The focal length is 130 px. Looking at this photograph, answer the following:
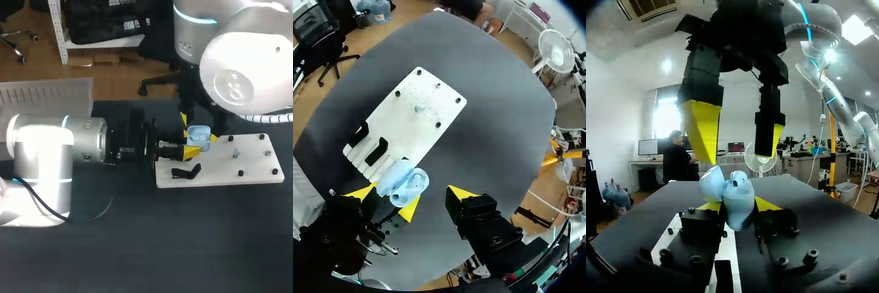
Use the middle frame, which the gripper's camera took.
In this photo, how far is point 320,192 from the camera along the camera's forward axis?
23.5cm

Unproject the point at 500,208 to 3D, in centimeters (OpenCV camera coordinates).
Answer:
(18.1, 17.5, 30.9)

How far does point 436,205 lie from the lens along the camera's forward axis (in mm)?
283

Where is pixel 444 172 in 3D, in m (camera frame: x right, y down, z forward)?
(0.011, 0.058, 0.289)

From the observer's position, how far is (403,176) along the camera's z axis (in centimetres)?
12.5

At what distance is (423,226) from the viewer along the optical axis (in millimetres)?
276

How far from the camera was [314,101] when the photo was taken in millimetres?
870

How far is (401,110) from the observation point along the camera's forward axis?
10.93 inches

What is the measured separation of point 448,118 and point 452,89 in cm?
8.5

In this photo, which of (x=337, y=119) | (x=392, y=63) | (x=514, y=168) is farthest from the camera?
(x=514, y=168)

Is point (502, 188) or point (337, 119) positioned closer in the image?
point (337, 119)

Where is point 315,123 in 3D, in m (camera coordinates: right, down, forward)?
(-0.360, -0.068, 0.244)

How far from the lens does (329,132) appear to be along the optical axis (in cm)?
25.2

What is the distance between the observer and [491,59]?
339 millimetres

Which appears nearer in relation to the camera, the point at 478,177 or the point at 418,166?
the point at 418,166

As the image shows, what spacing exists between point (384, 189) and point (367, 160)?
0.154m

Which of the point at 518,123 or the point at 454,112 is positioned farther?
the point at 518,123

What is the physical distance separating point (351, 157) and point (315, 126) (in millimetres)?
177

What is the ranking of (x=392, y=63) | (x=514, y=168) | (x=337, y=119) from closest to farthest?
(x=337, y=119) → (x=392, y=63) → (x=514, y=168)

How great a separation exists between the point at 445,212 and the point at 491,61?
468 mm

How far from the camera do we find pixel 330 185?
0.243 m

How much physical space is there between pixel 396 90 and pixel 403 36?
226 mm

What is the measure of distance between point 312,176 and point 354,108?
0.246m
